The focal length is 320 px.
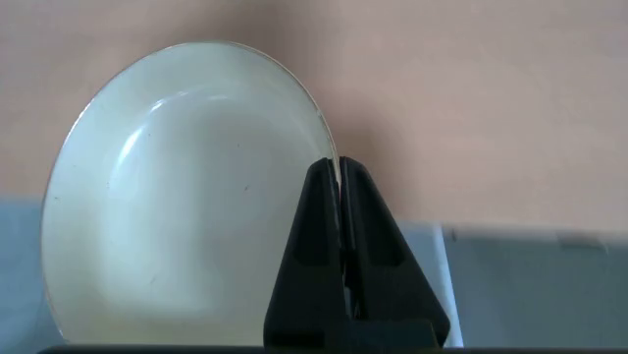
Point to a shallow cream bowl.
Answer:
(186, 187)

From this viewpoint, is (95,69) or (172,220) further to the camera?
(95,69)

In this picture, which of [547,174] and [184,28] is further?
[184,28]

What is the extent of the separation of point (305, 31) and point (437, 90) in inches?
3.45

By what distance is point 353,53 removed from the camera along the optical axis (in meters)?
0.20

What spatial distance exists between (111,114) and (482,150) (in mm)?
203

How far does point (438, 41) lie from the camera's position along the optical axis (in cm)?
18.6

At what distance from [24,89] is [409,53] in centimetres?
27.8

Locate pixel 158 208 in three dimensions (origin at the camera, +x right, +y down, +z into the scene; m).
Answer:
(-0.086, 0.018, 0.178)

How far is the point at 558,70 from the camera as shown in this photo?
17.1 cm

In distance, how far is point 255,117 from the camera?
16.9 cm

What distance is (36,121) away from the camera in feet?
0.77

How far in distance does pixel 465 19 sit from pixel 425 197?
0.348 feet

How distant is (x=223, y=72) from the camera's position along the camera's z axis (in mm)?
166

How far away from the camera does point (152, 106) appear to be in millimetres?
181

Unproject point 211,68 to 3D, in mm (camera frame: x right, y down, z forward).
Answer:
(-53, -55, 166)

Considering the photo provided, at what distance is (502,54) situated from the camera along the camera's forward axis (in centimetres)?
17.8

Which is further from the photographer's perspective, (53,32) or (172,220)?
(53,32)
